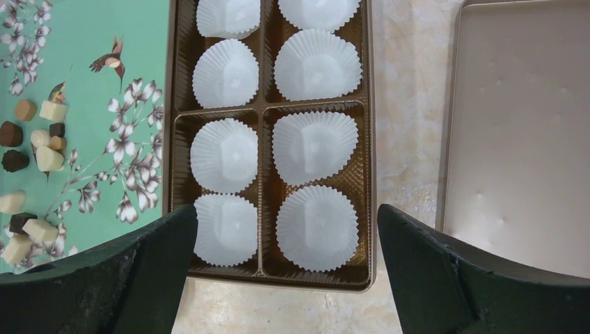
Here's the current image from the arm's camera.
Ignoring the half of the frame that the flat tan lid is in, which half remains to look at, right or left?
left
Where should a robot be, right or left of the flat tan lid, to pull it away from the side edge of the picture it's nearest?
left
